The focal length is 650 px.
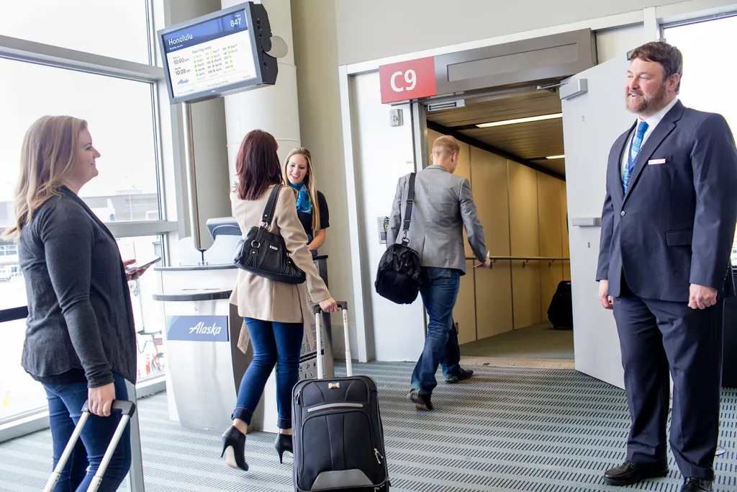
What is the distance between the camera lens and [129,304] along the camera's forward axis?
1.98m

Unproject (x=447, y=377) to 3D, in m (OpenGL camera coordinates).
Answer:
(0.56, -0.94, -4.61)

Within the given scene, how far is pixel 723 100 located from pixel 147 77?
14.0 feet

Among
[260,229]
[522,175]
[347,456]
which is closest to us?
[347,456]

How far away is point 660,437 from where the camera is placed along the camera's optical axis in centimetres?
268

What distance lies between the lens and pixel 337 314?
5.70 meters

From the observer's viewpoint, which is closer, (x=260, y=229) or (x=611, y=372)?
(x=260, y=229)

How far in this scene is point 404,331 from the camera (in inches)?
210

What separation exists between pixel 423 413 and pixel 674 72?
2383 millimetres

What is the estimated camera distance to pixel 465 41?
4906mm

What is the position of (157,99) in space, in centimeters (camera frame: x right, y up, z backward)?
(-176, 122, -537)

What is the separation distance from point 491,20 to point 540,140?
10.9 feet

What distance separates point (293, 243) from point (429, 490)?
1.24m

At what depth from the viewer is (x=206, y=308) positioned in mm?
3686

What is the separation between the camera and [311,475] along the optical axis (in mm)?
2326

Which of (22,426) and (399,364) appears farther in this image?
(399,364)

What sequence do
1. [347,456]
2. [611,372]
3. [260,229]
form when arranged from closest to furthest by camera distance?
[347,456] → [260,229] → [611,372]

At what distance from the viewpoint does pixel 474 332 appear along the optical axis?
6875 mm

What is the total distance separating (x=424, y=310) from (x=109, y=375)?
145 inches

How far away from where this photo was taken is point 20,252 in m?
1.80

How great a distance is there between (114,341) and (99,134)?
11.6 ft

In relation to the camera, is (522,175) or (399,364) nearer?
(399,364)

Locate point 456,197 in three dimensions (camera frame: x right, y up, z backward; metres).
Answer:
(0.56, 0.31, -4.11)
